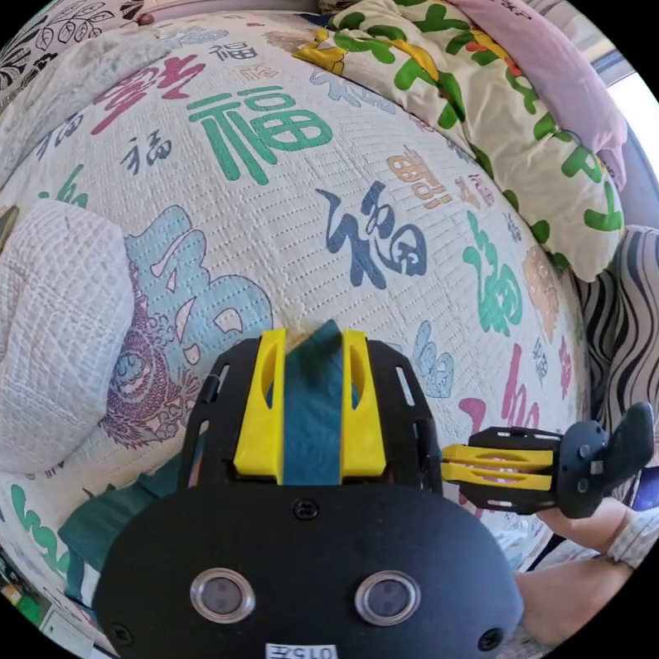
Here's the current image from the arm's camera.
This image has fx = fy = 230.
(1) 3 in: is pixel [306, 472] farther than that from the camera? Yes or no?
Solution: Yes.
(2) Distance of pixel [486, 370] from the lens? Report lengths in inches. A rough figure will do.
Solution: Somewhere near 8 in.
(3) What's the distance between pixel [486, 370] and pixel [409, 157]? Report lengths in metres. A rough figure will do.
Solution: approx 0.25 m
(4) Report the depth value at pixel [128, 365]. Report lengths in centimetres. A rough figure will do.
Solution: It's roughly 11 cm from the lens.
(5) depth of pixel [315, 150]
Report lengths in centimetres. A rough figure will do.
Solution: The depth is 18 cm.
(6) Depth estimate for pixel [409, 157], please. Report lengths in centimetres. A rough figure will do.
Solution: Depth: 22 cm.
